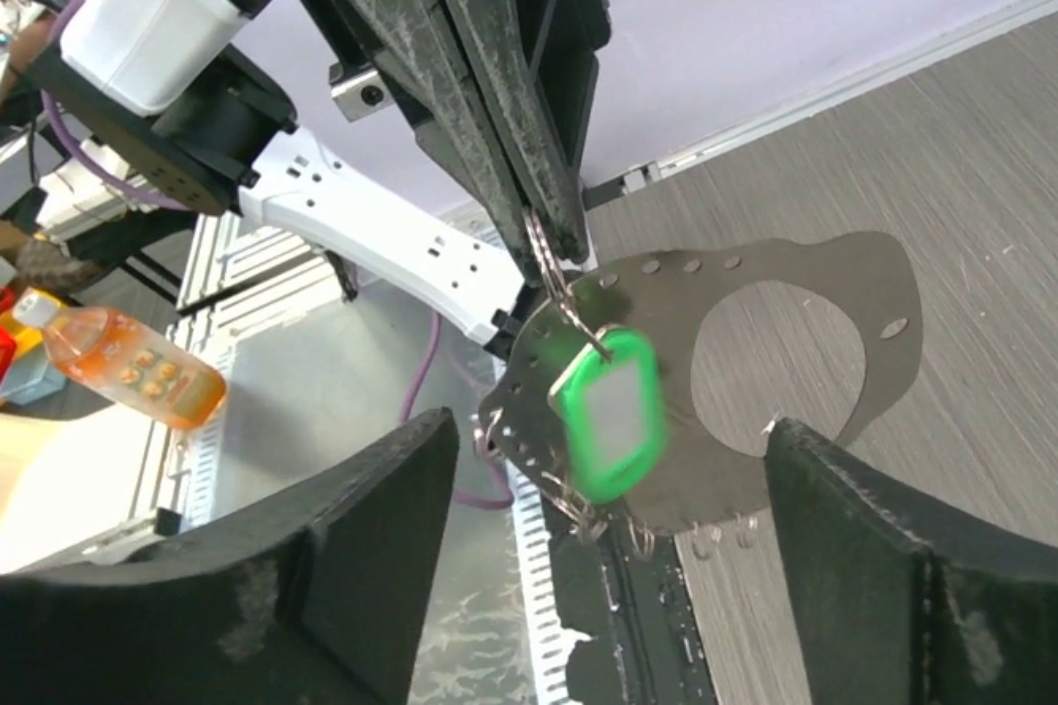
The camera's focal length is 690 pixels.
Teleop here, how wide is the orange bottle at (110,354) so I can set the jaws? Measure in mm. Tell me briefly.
Roughly 79mm.
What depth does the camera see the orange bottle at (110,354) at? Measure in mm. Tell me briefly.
About 670mm.
